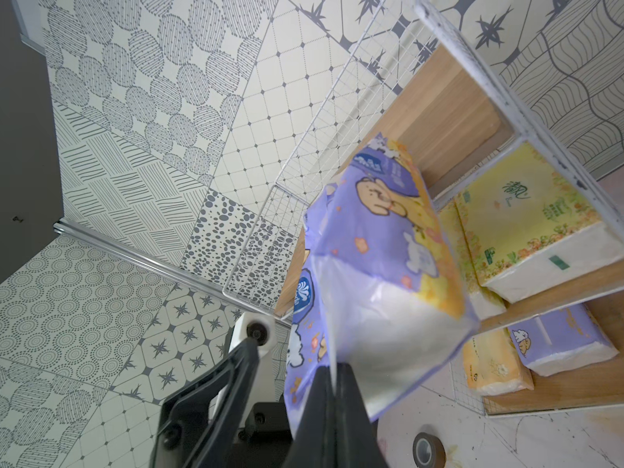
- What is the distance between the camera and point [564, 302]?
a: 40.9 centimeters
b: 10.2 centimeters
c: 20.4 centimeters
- c: 20.4 centimeters
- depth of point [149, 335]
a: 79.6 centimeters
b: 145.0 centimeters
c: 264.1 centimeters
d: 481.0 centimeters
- a: 79.6 centimeters
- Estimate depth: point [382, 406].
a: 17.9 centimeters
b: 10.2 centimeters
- b: 10.2 centimeters
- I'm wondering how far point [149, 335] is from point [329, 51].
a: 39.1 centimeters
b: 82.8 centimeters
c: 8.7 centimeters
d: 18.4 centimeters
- b: 82.8 centimeters
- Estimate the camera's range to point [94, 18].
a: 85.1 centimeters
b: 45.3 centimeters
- b: 45.3 centimeters
